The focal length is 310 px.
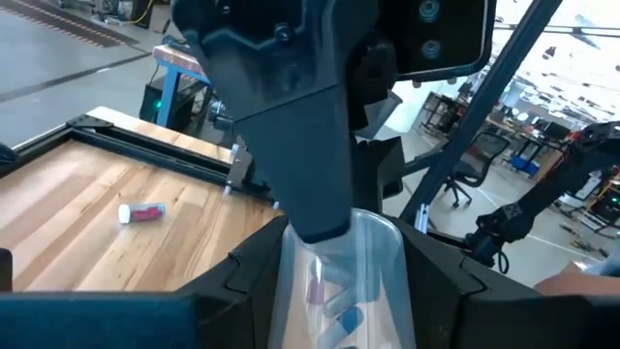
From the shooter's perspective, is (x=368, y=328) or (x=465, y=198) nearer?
(x=368, y=328)

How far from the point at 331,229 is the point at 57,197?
1.752 ft

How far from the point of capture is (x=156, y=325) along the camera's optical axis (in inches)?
1.38

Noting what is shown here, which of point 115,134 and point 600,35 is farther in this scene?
point 600,35

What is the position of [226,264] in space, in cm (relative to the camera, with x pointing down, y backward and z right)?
(1.9, -6.9, -1.9)

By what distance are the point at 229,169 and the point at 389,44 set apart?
2.039ft

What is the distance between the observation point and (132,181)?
55.7cm

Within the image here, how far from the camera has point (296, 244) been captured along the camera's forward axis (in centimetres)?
9.1

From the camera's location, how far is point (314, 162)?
0.277 feet

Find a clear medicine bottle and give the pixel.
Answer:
(350,281)

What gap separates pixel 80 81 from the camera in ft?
8.643

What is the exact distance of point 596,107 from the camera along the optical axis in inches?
156.64

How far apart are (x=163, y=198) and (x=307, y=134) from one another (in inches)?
21.34

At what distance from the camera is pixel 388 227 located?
0.296ft

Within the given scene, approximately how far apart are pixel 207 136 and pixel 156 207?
195.3 cm

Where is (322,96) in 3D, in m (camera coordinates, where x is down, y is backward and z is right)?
(-0.020, -0.078, 0.003)

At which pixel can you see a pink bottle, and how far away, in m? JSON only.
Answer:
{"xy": [142, 212], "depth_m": 0.483}

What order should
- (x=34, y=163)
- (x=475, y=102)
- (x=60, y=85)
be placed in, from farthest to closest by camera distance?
(x=60, y=85) > (x=475, y=102) > (x=34, y=163)

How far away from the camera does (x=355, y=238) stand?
8.9cm
